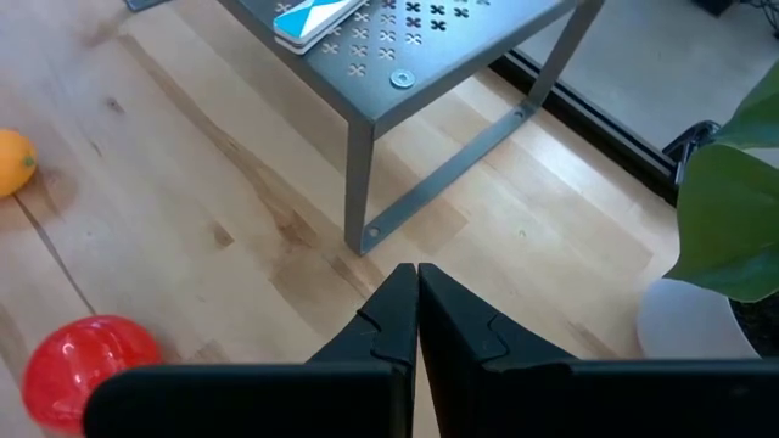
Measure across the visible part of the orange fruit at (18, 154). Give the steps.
True span ≈ 3.5 cm
Endpoints: (18, 133), (18, 189)
Span in the image = 189 - 133 = 56 px
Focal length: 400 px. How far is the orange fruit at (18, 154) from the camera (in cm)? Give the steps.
Distance from the camera = focal length * true span / span in the image = 400 * 3.5 / 56 = 25.0 cm
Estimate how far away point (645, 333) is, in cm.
24.5
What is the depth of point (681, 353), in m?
0.214
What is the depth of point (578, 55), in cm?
175.1
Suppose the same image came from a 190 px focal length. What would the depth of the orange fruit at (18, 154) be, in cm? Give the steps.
Distance from the camera = focal length * true span / span in the image = 190 * 3.5 / 56 = 11.9 cm
